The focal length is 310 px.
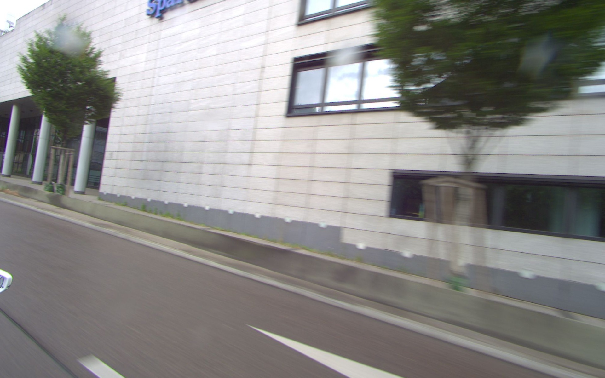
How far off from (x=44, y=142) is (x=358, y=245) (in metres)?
29.1

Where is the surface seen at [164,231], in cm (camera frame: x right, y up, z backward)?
(-353, -84, -788)

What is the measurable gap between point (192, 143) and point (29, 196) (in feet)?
21.9

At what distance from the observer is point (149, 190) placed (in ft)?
54.7

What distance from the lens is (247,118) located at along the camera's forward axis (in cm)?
1348

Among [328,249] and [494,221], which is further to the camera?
[328,249]

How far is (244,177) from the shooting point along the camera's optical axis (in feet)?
43.5

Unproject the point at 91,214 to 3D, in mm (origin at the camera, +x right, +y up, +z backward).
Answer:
(-6692, -530, -9780)

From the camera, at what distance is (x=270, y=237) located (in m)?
12.2

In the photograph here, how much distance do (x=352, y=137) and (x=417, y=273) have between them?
4.80m

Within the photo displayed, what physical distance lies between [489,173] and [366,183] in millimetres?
3571

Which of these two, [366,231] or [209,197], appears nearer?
[366,231]

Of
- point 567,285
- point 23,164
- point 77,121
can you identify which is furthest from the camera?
point 23,164

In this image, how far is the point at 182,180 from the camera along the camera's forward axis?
15.4 metres

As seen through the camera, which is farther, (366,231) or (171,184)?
(171,184)

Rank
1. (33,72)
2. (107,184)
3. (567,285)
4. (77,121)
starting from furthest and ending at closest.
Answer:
(107,184), (77,121), (33,72), (567,285)

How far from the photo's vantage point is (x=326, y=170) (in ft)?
37.0

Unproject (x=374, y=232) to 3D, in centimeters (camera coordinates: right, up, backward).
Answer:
(229, -111, -1015)

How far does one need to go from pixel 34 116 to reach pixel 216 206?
34548mm

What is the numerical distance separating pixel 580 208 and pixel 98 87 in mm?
17373

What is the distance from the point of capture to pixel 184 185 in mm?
15225

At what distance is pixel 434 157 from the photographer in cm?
940

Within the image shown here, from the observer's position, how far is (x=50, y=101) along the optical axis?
12.5 metres
